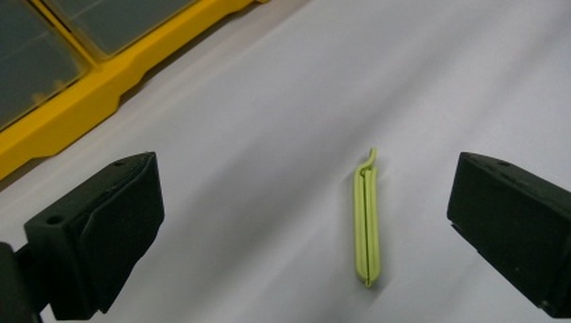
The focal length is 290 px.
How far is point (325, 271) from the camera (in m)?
0.135
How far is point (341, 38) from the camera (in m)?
0.206
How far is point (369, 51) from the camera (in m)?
0.197
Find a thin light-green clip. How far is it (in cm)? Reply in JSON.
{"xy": [368, 252], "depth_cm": 13.2}
